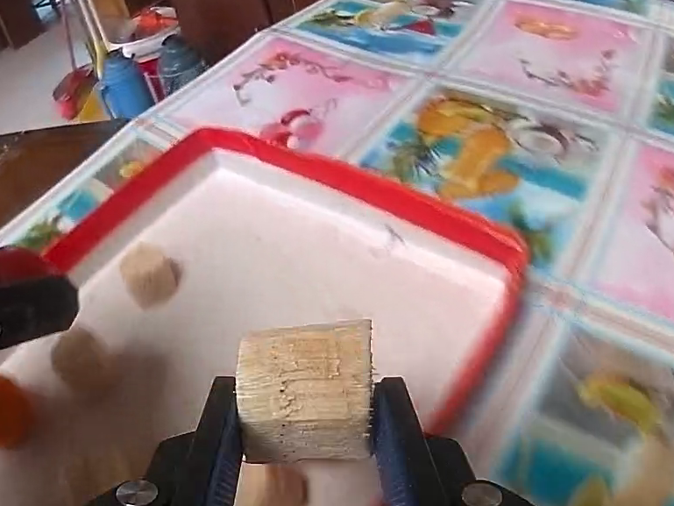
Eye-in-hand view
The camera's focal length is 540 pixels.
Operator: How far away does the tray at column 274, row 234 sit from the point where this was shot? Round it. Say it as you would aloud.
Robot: twenty-seven centimetres
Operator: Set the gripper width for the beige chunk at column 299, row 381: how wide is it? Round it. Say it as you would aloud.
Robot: three centimetres
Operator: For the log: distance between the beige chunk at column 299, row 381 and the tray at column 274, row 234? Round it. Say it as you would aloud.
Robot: sixteen centimetres
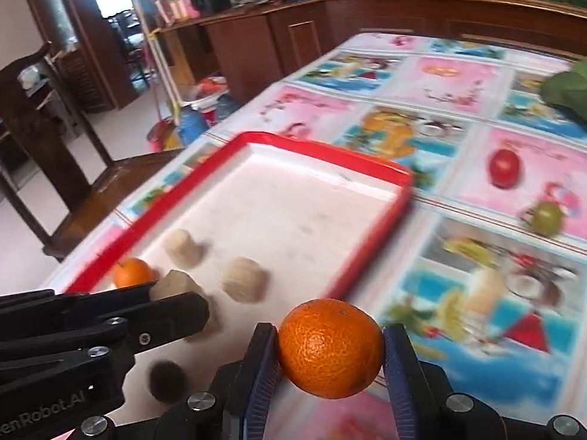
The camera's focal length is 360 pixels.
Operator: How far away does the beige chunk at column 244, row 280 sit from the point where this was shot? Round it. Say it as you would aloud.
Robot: twenty-four centimetres
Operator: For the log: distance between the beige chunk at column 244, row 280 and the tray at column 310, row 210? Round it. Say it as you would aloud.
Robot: nine centimetres
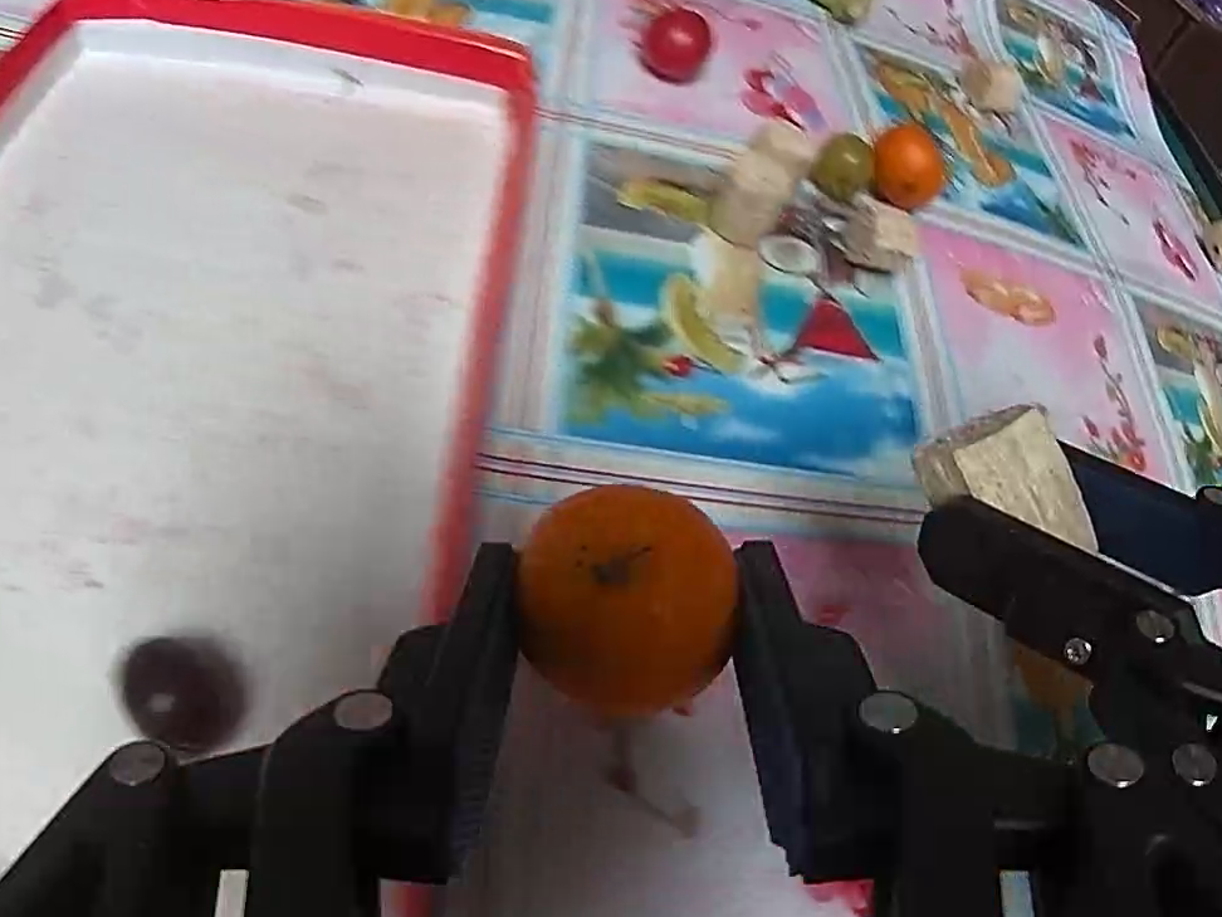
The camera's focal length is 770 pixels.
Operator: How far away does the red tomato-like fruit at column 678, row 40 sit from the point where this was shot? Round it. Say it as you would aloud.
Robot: thirty centimetres
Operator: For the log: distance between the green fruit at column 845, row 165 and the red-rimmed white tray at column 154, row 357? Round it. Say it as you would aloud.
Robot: twenty-five centimetres
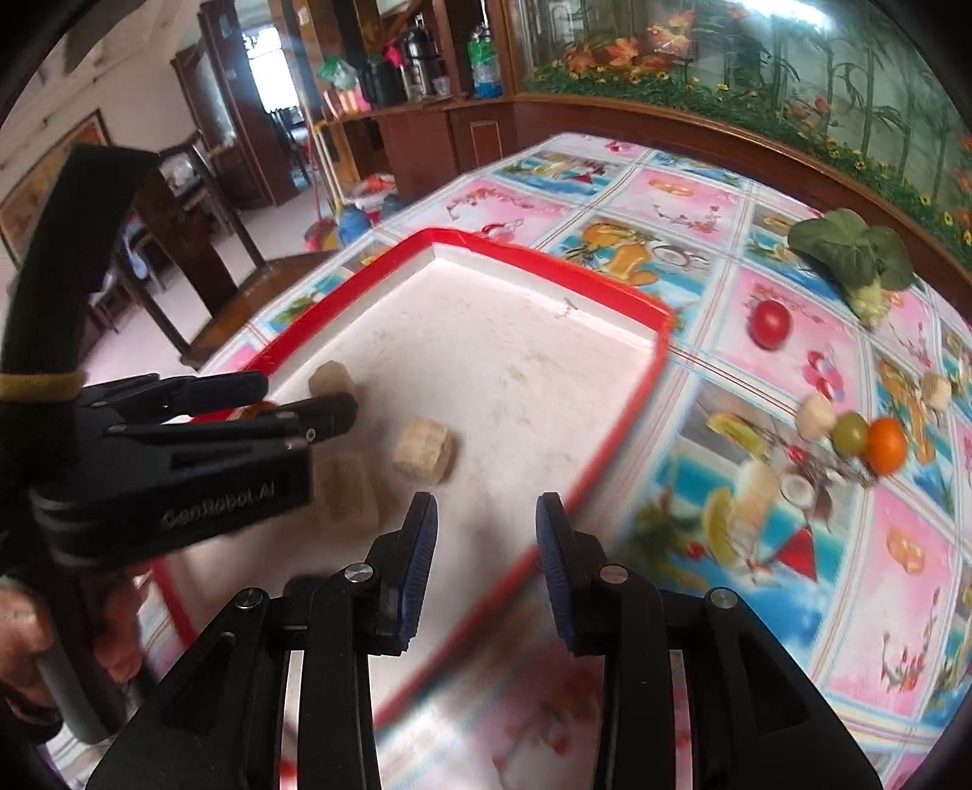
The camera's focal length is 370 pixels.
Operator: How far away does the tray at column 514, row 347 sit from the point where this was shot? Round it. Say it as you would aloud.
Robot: twenty-one centimetres
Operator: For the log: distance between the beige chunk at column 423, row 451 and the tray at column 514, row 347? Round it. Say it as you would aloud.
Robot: nine centimetres
